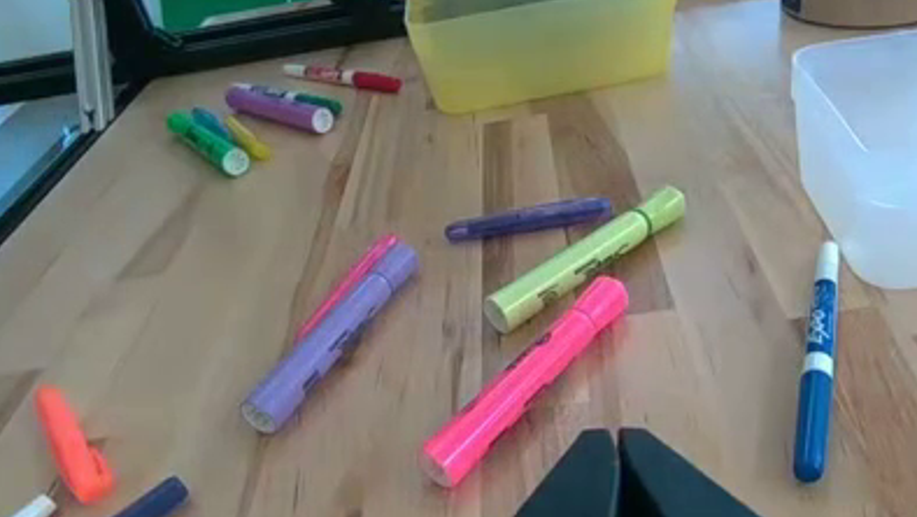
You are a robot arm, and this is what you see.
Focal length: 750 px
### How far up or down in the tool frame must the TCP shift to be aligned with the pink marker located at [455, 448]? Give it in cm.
Move the gripper 8.0 centimeters down.

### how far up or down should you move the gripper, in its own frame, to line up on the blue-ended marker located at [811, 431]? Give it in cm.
You'd move 6.9 centimeters down.

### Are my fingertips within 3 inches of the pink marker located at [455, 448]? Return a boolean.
false

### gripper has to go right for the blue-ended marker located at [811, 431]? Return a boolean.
true

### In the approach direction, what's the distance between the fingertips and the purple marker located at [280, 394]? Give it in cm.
Close to 18.2 centimeters.

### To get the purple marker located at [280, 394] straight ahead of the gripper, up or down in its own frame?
It's down.

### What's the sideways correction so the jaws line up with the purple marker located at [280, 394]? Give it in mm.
Roughly 122 millimeters to the left.

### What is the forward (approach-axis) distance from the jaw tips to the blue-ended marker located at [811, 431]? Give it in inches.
Around 5.3 inches to go.

